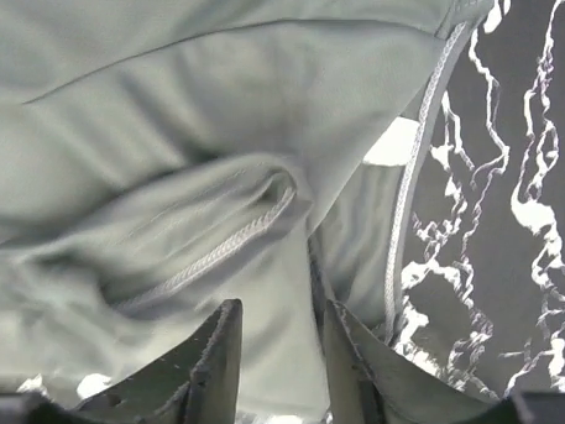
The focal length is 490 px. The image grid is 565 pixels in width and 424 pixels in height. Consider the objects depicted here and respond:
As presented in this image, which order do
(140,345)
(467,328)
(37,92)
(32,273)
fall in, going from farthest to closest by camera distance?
(467,328)
(140,345)
(32,273)
(37,92)

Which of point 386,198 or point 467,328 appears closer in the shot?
point 386,198

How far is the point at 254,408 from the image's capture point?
0.252 m

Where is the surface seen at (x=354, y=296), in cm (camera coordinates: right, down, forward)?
(4.0, 4.7, 27.0)

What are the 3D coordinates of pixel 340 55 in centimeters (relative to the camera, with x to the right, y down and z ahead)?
(2.5, -6.8, 21.5)

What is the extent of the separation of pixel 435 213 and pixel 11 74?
21.0cm

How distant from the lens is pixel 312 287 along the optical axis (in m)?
0.251

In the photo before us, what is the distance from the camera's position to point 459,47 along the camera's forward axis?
235mm

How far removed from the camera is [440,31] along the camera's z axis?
0.213m

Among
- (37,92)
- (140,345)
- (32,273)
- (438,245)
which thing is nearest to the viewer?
(37,92)

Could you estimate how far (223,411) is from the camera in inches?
4.41

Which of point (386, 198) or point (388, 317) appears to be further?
point (388, 317)

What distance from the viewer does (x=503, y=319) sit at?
11.47 inches

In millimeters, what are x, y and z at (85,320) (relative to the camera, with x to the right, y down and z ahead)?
(-97, 54, 235)

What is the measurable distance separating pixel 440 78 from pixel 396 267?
10.1cm

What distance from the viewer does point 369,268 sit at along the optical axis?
0.265 meters

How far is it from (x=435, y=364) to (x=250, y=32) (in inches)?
8.65

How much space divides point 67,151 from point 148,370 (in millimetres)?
162

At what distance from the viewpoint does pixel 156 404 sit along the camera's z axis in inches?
2.80

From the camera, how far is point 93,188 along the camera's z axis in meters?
0.230

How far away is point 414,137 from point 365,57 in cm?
5.1

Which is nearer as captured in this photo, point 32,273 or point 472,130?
point 32,273

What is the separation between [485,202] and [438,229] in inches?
1.15
